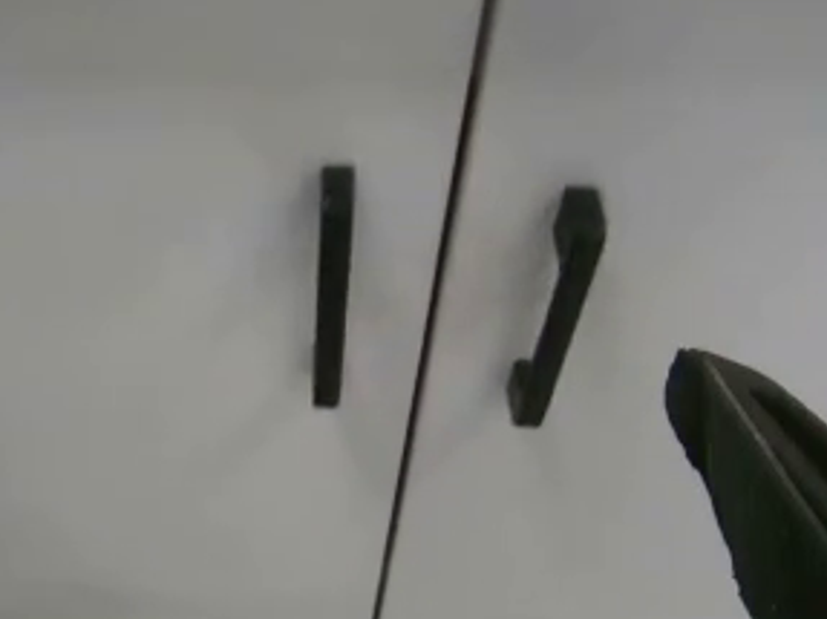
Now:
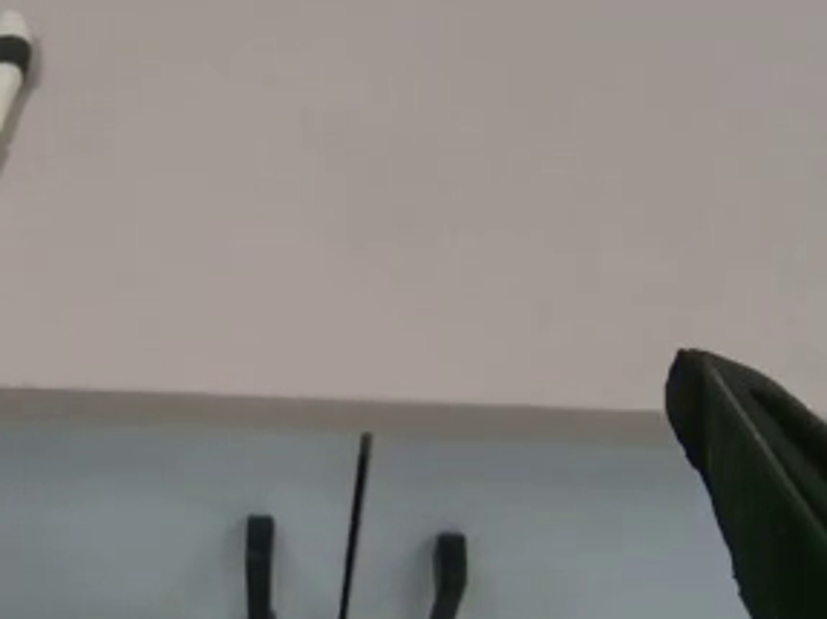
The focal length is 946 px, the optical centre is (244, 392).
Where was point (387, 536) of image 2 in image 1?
[499, 192]
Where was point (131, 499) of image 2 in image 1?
[172, 129]
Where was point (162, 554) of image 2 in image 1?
[209, 234]
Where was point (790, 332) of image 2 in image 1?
out of view
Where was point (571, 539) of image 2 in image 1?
[744, 177]
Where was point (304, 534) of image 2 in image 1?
[393, 186]
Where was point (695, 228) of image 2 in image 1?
out of view
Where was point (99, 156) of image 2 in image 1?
out of view
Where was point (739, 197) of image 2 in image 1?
out of view
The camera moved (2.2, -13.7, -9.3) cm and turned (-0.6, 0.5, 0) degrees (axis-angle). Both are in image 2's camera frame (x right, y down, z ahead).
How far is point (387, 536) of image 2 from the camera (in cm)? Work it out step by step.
In image 1: (499, 192)
Lens distortion: small
Corrected for the turn = (499, 192) rotated by (0.6, -0.5, 0) degrees = (491, 182)
Disparity in y = 182 - 536 = -354 px
Pixels from centre = 182 - 392 = -210 px
Depth = (focal length · move down - pixels from centre · move ahead) / disparity = (946 · (-13.7) - (-210) · (-9.3)) / (-354) = (-12960.2 - 1953) / (-354) = -14913.2 / (-354) = 42.1 cm
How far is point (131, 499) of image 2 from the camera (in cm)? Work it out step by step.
In image 1: (172, 129)
Lens distortion: small
Corrected for the turn = (172, 129) rotated by (0.6, -0.5, 0) degrees = (163, 118)
Disparity in y = 118 - 499 = -381 px
Pixels from centre = 118 - 392 = -274 px
Depth = (focal length · move down - pixels from centre · move ahead) / disparity = (946 · (-13.7) - (-274) · (-9.3)) / (-381) = (-12960.2 - 2548.2) / (-381) = -15508.4 / (-381) = 40.7 cm
